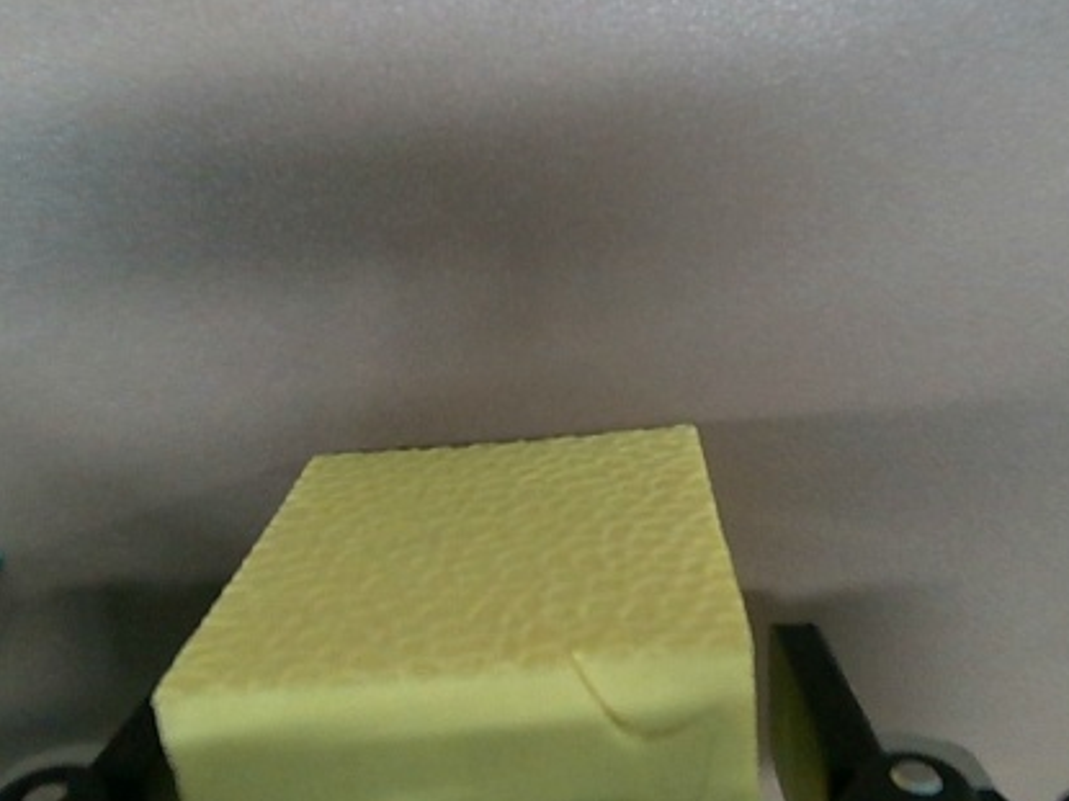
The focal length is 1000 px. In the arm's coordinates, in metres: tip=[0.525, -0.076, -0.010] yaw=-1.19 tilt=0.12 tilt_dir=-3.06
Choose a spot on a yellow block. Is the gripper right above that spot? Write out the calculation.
Yellow block: at (472, 699)
Where the gripper would land: (512, 650)
Gap right in the picture ~ 0.003 m
Gap up in the picture ~ 0.034 m, after correcting for the viewing angle (in raw pixels, the point is below the landing spot)
Picture right, in the arm's axes = (cos(yaw), sin(yaw)) = (cos(-1.19), sin(-1.19)) = (0.372, -0.928)
Picture up, in the arm's axes = (-sin(yaw), cos(yaw)) = (0.928, 0.372)
Move = gap right * picture right + gap up * picture up = 0.003 * (0.372, -0.928) + 0.034 * (0.928, 0.372) = (0.033, 0.010) m
New position = tip + move = (0.525, -0.076) + (0.033, 0.010) = (0.558, -0.066) m
Length of the move = sqrt(0.033**2 + 0.010**2) = 0.034 m
Lined up (within 0.02 m)? 0.034 >= 0.02, so no
